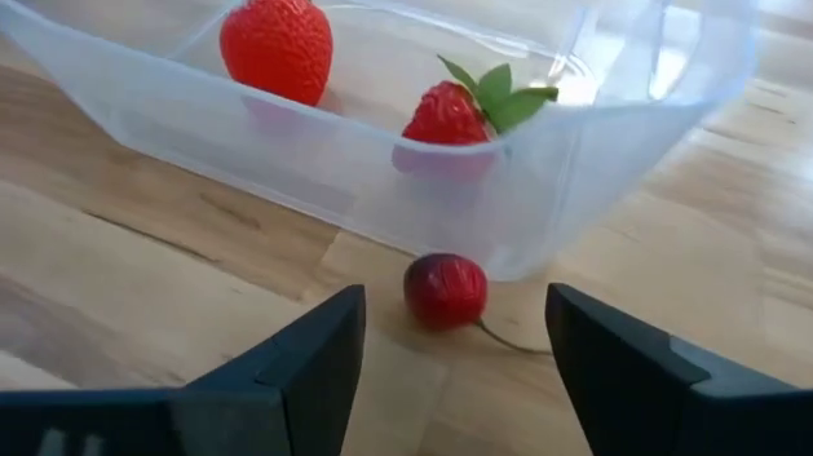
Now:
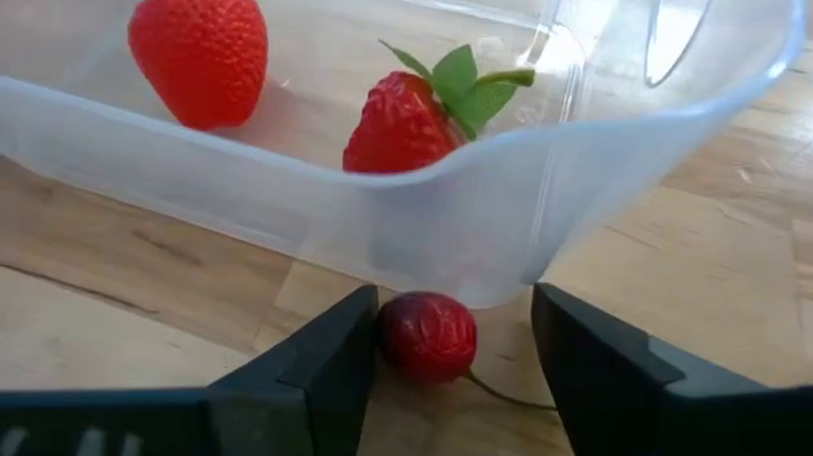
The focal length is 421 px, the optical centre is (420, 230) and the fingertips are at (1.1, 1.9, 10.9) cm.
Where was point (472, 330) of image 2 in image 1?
[484, 286]
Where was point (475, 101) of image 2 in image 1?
[509, 109]
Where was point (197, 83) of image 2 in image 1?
[274, 79]
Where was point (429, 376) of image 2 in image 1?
[446, 320]
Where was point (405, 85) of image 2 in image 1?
[453, 92]
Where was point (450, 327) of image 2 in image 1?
[467, 280]
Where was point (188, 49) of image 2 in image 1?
[272, 50]
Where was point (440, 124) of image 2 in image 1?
[479, 125]
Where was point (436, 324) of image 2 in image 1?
[455, 276]
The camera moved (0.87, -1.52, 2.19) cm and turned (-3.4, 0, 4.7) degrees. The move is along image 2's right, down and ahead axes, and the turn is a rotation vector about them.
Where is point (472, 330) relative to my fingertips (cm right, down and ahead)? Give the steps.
In image 1: (484, 286)
Lens distortion: small
With the camera's turn undone = (484, 286) rotated by (3.4, 0, -4.7) degrees = (487, 255)
Shift in y = 255 − 330 = -75 px
Pixels from centre = 255 − 230 = 25 px
Depth = (focal length × move down − pixels from centre × move ahead) ÷ shift = (421 × (-1.52) − 25 × 2.19) ÷ (-75) = (-639.92 − 54.75) ÷ (-75) = -694.67 ÷ (-75) = 9.3 cm
Right of the camera = (x − centre x) × depth ÷ focal length = (472 − 420) × 9.3 ÷ 421 = 1.1 cm
Down from the camera = (y − centre y) × depth ÷ focal length = (330 − 230) × 9.3 ÷ 421 = 2.2 cm
From the fingertips = (right, down, depth) − fingertips = (1.1, 2.2, 9.3) − (1.1, 1.9, 10.9) = (0.0, 0.3, -1.6) cm
Between the fingers? yes
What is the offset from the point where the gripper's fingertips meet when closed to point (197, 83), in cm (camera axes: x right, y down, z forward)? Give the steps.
In image 1: (274, 79)
Lens distortion: small
With the camera's turn undone = (274, 79) rotated by (3.4, 0, -4.7) degrees = (257, 63)
Shift in x = 257 − 197 = 60 px
Pixels from centre = 257 − 420 = -163 px
Depth = (focal length × move right − pixels from centre × move ahead) ÷ shift = (421 × 0.87 − (-163) × 2.19) ÷ 60 = (366.27 − (-356.97)) ÷ 60 = 723.24 ÷ 60 = 12.1 cm
Right of the camera = (x − centre x) × depth ÷ focal length = (197 − 420) × 12.1 ÷ 421 = -6.4 cm
Down from the camera = (y − centre y) × depth ÷ focal length = (83 − 230) × 12.1 ÷ 421 = -4.2 cm
From the fingertips = (right, down, depth) − fingertips = (-6.4, -4.2, 12.1) − (1.1, 1.9, 10.9) = (-7.5, -6.1, 1.2) cm
Between the fingers? no
